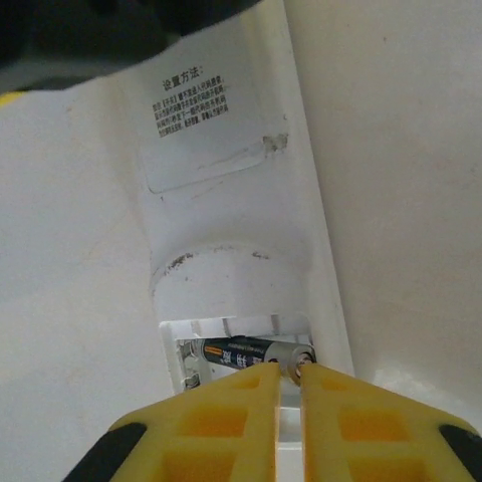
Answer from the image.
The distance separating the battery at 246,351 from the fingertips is 0.7 in.
